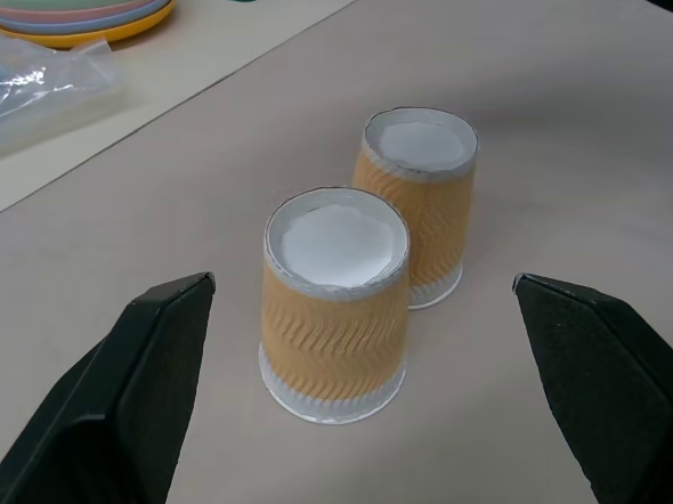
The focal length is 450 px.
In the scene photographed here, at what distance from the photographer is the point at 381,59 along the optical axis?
431mm

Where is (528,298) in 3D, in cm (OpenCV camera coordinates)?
(4.0, 1.0, 9.6)

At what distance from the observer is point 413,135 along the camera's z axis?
207 millimetres

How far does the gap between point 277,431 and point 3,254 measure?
0.634ft

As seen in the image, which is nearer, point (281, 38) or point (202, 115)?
point (202, 115)

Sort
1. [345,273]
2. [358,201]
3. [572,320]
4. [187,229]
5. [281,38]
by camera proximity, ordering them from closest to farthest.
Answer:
[572,320], [345,273], [358,201], [187,229], [281,38]

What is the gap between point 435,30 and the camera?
47.9 centimetres

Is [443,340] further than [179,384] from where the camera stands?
Yes

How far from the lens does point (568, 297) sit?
83mm

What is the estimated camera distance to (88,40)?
0.411m

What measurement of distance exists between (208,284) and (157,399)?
0.031 meters

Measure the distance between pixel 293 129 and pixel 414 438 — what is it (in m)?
0.244

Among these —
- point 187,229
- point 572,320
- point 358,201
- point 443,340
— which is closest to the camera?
point 572,320

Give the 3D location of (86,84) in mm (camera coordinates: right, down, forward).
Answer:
(-192, -129, 341)

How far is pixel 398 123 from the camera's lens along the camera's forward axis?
213 mm

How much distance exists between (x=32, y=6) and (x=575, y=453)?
0.505 meters

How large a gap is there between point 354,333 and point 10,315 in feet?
0.610

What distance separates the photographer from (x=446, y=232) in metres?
0.209

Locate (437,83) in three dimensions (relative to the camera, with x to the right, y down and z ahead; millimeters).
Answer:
(88, -148, 399)

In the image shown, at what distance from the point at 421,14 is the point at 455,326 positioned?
0.419m

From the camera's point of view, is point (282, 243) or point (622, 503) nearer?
point (622, 503)

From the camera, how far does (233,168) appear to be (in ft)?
1.024

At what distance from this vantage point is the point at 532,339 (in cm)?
9.5
